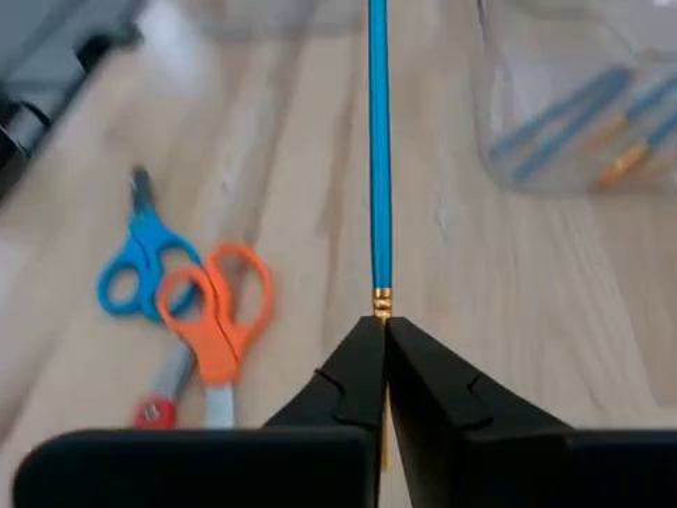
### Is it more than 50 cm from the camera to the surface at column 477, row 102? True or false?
False

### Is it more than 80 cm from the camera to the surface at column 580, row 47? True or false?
False

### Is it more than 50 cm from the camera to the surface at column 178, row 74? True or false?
False

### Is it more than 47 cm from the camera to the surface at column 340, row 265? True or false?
False

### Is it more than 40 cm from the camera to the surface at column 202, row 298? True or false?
False

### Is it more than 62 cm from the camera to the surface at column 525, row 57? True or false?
False

